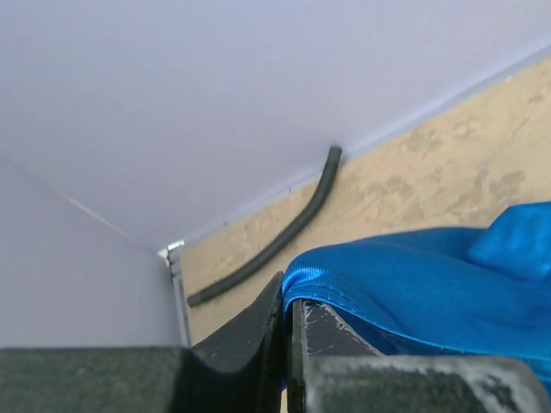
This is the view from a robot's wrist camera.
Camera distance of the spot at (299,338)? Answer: Approximately 8.6 cm.
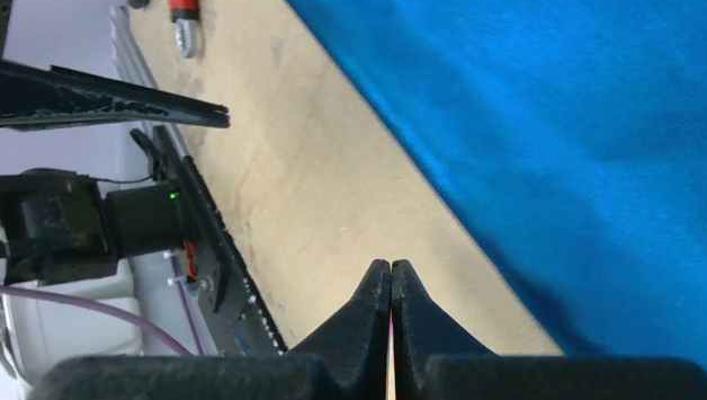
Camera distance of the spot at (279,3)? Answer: Approximately 27.5 cm.
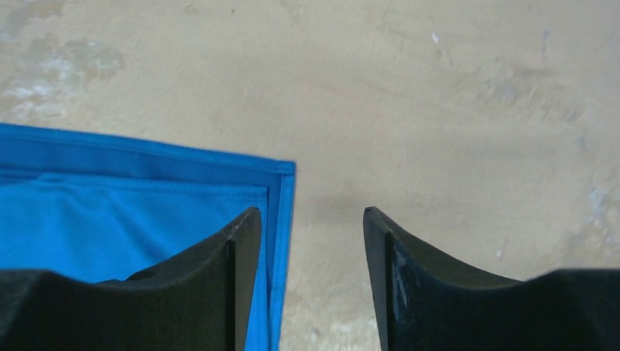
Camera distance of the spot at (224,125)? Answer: Approximately 21.8 cm.
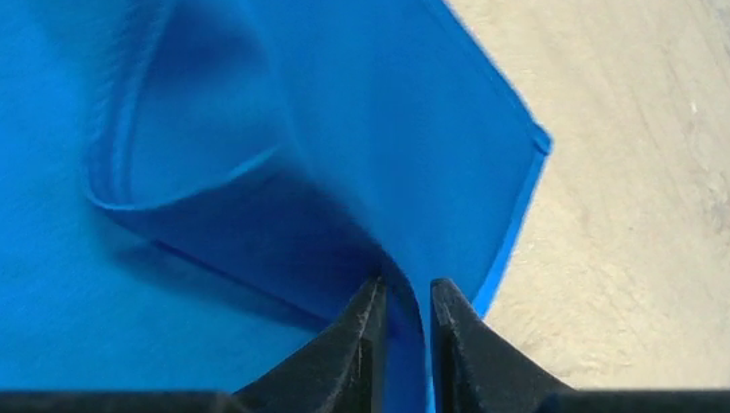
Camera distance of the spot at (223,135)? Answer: Approximately 15.0 cm.
